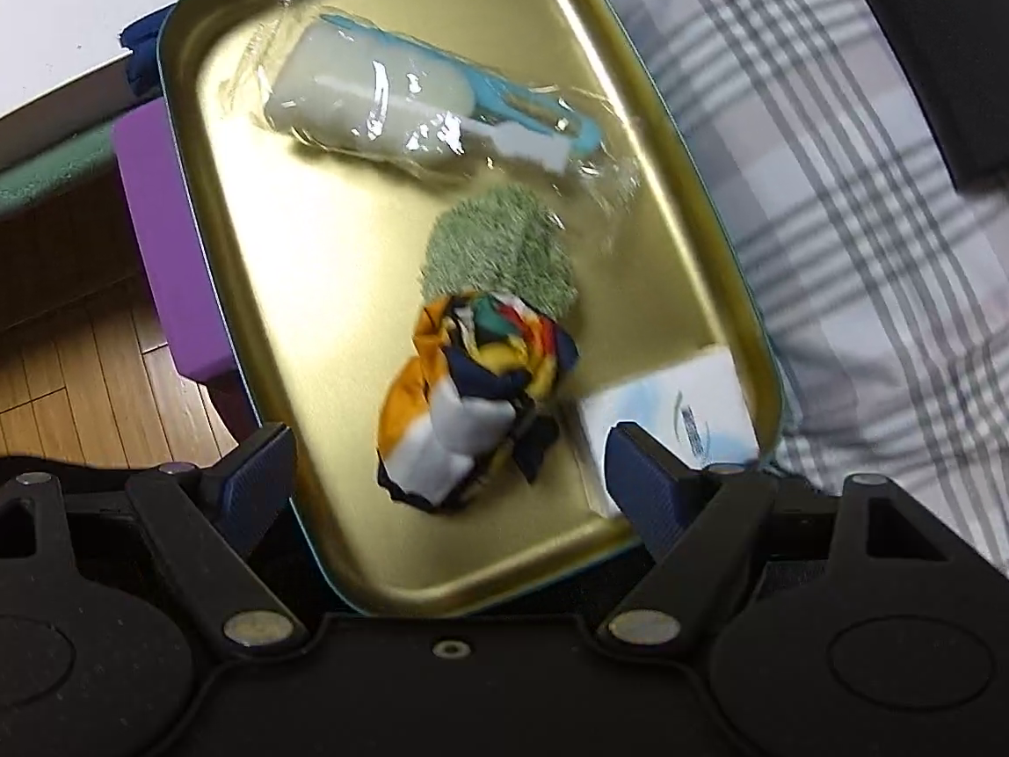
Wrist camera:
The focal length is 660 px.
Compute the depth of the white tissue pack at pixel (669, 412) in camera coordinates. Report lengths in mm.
approximately 241 mm
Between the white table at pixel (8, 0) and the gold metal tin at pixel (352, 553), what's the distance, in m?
approximately 0.402 m
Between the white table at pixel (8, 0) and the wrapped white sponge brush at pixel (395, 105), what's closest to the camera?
the wrapped white sponge brush
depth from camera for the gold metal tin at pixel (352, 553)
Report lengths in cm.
approximately 24.3 cm
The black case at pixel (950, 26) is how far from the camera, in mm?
approximately 198 mm
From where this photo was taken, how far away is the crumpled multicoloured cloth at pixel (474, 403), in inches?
approximately 7.3 in
